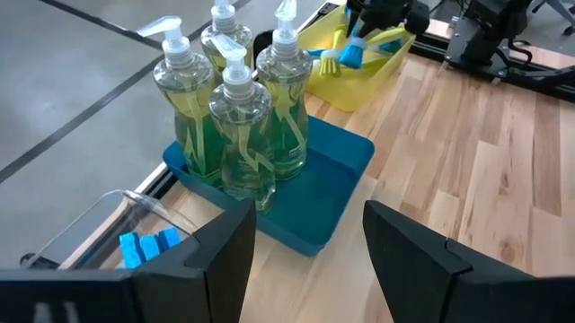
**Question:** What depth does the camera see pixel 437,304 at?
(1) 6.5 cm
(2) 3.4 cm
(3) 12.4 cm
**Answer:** (1)

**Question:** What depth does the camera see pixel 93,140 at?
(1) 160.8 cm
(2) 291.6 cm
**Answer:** (1)

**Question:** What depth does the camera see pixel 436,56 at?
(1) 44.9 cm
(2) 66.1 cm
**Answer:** (2)

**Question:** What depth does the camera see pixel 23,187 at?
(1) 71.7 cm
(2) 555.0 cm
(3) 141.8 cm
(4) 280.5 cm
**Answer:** (3)

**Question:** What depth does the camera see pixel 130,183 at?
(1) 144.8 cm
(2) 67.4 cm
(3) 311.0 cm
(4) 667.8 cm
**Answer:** (1)

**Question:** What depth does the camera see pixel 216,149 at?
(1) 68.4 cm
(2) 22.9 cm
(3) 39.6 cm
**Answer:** (3)

